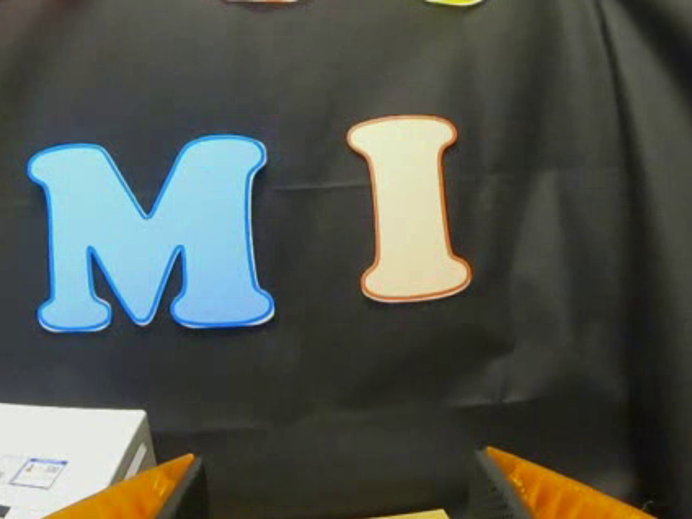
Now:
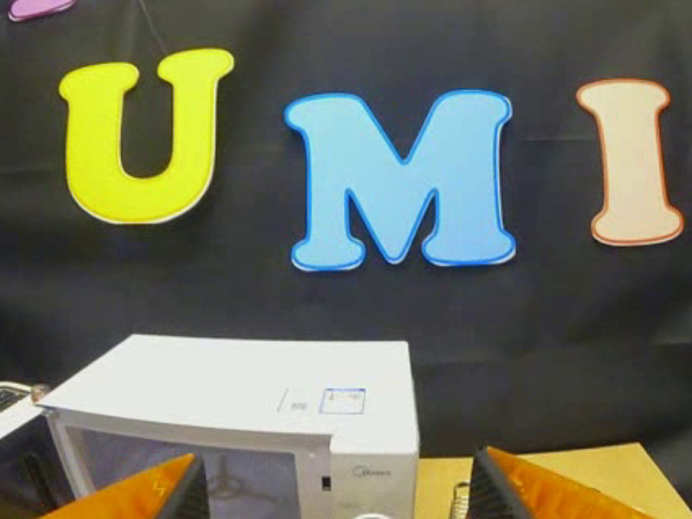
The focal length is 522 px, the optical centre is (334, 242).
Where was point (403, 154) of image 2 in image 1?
[146, 208]
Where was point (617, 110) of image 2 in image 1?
[392, 151]
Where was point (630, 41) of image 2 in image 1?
[417, 73]
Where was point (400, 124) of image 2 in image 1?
[145, 176]
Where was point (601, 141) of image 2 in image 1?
[372, 186]
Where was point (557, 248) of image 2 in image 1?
[325, 306]
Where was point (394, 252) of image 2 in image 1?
[141, 313]
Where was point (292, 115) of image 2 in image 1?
[35, 167]
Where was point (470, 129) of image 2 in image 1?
[219, 179]
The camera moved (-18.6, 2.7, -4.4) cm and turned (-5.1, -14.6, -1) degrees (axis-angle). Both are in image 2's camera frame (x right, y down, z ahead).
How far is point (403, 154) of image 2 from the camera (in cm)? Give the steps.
Same point in image 1: (146, 208)
Lens distortion: too large to triangulate
Depth ≈ 76.9 cm
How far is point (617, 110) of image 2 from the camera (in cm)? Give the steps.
Same point in image 1: (392, 151)
Lens distortion: too large to triangulate
Depth ≈ 73.4 cm
